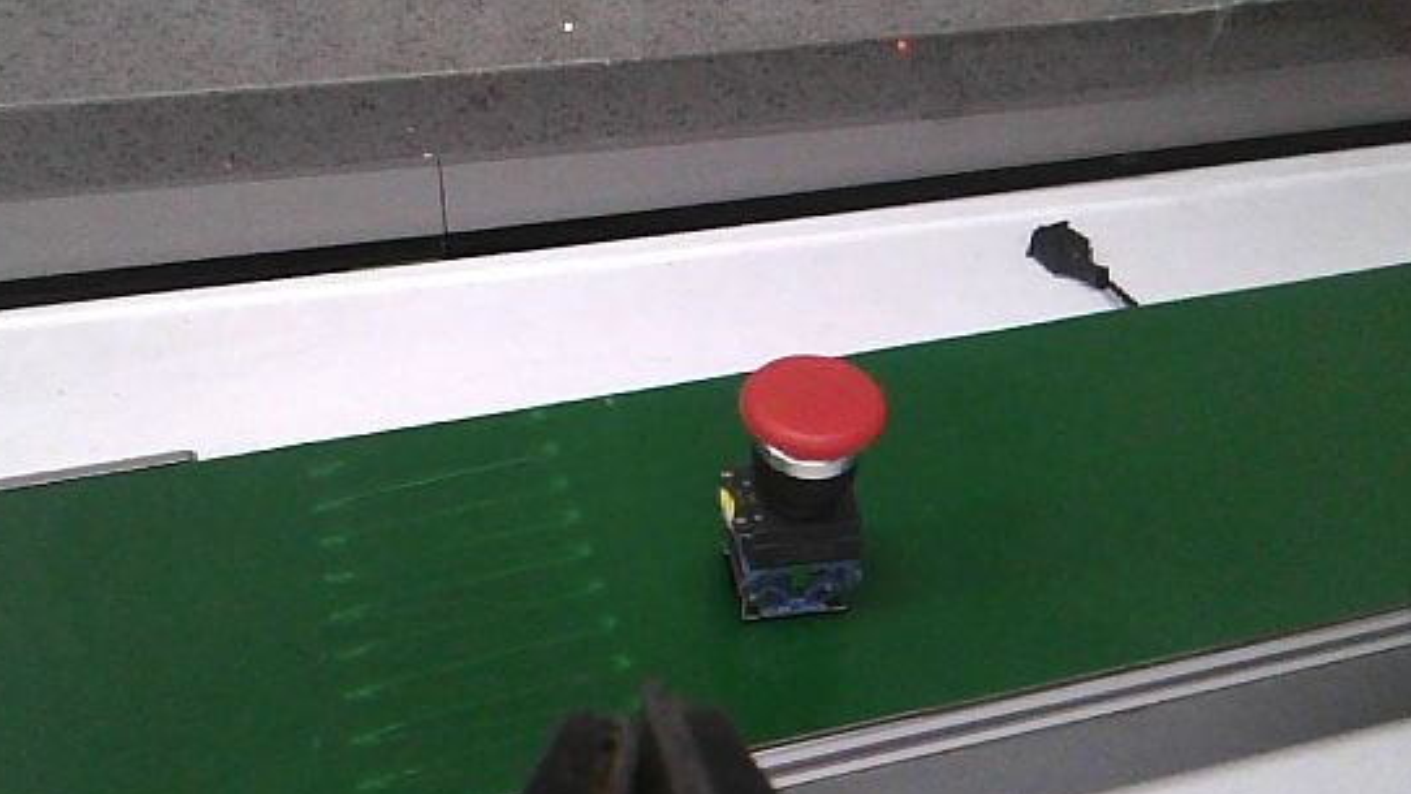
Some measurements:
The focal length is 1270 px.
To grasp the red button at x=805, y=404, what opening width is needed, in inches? 1.4
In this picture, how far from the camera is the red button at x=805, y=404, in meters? 0.328
